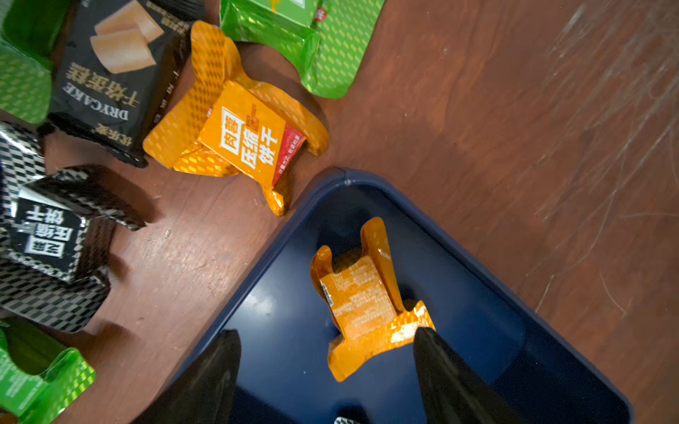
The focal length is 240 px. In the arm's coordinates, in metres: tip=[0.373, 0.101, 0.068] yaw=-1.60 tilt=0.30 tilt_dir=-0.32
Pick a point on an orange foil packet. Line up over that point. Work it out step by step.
Orange foil packet: pixel (362, 305)
Where the gripper would land: (326, 298)
Error right in the picture ≈ 0.019 m
Error up in the picture ≈ -0.004 m
Picture right, in the arm's axes = (cos(yaw), sin(yaw)) = (cos(-1.60), sin(-1.60)) = (-0.029, -1.000)
Picture up, in the arm's axes = (-sin(yaw), cos(yaw)) = (1.000, -0.029)
Move = error right × picture right + error up × picture up = 0.019 × (-0.029, -1.000) + (-0.004) × (1.000, -0.029) = (-0.005, -0.019) m
Target = tip + move = (0.373, 0.101) + (-0.005, -0.019) = (0.368, 0.082) m
Length of the move = √((-0.005)² + (-0.019)²) = 0.01965 m
Lined up to begin with (within 0.02 m)? 0.01965 < 0.02, so yes
